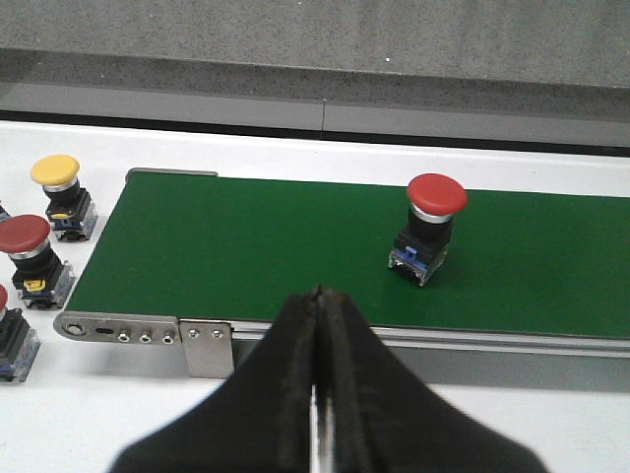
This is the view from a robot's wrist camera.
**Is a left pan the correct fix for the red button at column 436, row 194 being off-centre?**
No.

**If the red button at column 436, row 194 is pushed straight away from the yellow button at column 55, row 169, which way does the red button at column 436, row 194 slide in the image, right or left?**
Right.

